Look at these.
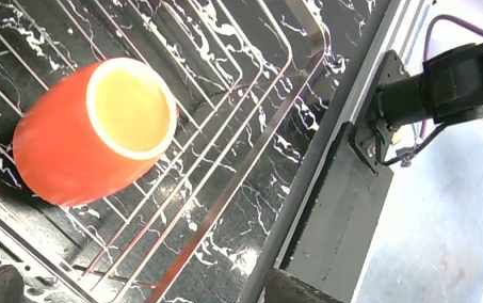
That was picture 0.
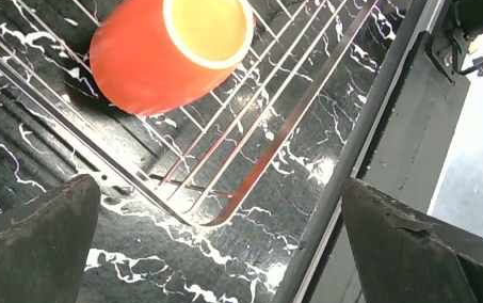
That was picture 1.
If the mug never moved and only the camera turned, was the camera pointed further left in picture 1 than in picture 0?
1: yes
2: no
1
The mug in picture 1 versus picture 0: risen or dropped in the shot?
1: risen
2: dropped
1
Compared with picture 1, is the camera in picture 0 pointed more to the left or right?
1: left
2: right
2
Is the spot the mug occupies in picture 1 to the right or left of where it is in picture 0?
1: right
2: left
1
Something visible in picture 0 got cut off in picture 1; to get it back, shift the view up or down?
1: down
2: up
2
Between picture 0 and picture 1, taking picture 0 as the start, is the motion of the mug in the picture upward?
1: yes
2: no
1
